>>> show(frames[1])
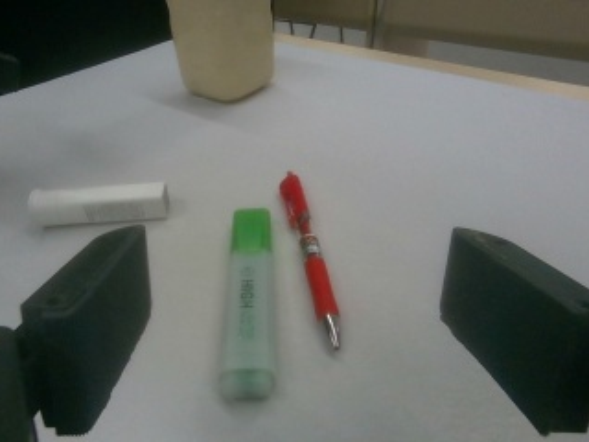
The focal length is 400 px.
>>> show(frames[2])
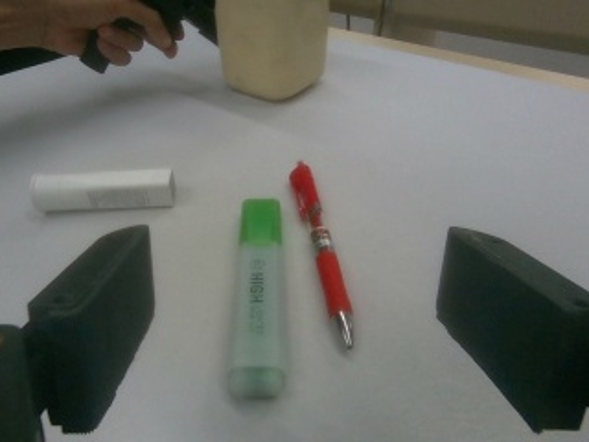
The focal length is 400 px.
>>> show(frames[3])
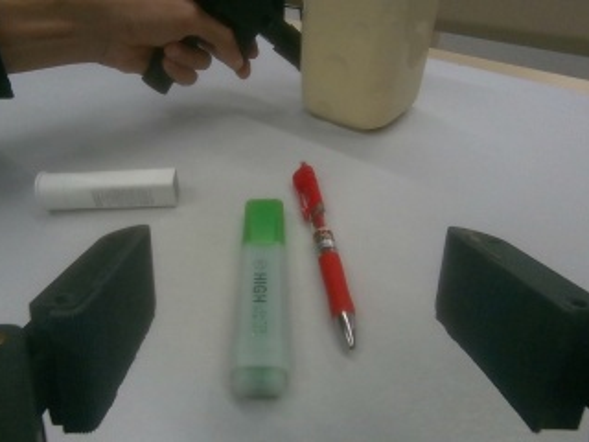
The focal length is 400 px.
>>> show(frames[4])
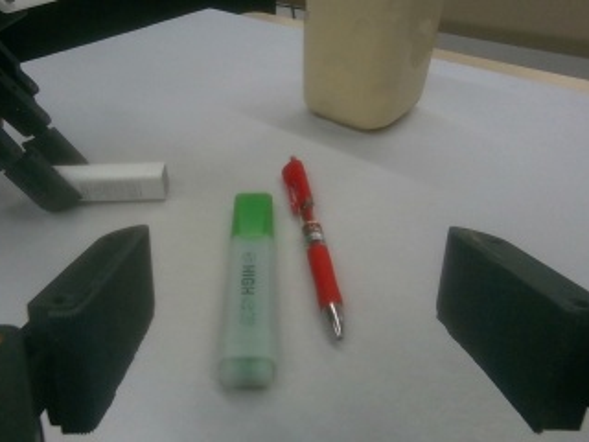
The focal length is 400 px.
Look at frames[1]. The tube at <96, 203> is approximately twenty-five millimetres in width.
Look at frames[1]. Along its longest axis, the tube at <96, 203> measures ninety-two millimetres.
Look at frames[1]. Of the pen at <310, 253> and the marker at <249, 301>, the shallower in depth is the marker.
